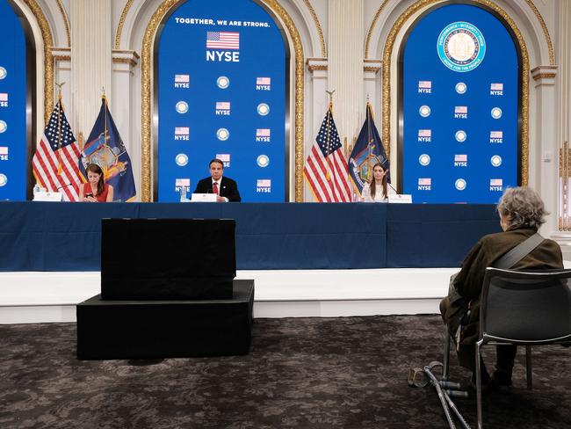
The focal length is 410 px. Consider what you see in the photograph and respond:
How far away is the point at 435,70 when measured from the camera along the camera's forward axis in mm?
7359

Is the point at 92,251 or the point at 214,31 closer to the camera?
the point at 92,251

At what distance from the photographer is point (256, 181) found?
7.13m

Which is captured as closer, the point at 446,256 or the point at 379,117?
the point at 446,256

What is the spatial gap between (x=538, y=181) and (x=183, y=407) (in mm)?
7637

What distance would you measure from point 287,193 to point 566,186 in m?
4.94

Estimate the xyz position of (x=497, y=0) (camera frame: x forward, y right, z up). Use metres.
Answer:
(7.45, 3.83, 3.86)

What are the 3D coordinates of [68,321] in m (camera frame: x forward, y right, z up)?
(3.54, -1.86, -0.91)

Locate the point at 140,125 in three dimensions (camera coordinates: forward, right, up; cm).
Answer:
(686, -242, 148)

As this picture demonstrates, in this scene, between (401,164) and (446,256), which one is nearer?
(446,256)

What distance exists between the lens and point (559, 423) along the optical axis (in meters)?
1.85

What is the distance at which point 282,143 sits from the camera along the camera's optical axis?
7152 millimetres

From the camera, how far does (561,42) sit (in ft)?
24.1

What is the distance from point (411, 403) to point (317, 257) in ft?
7.02

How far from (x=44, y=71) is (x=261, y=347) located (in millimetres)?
6164

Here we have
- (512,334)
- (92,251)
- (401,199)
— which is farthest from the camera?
(401,199)

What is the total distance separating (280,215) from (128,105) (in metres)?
4.11

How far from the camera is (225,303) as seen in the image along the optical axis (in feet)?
8.75

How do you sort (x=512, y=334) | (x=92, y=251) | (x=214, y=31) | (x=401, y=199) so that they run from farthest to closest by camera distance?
(x=214, y=31), (x=401, y=199), (x=92, y=251), (x=512, y=334)

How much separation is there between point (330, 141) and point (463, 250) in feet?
9.82

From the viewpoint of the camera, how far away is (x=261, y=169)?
7.13 metres

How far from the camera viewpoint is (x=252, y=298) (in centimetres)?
321

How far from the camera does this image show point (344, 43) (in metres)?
7.07
